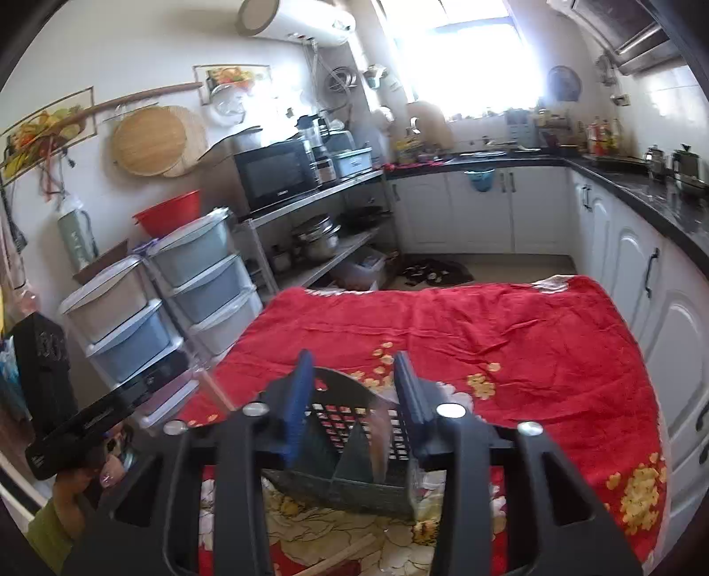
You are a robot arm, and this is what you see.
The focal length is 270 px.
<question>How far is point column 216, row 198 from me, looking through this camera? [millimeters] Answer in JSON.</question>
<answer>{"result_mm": 1056}</answer>
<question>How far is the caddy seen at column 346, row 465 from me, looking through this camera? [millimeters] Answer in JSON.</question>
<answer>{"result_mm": 195}</answer>
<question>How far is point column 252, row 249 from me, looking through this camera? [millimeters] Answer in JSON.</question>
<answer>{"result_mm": 1024}</answer>
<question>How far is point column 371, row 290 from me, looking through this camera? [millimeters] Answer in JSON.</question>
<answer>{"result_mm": 1578}</answer>
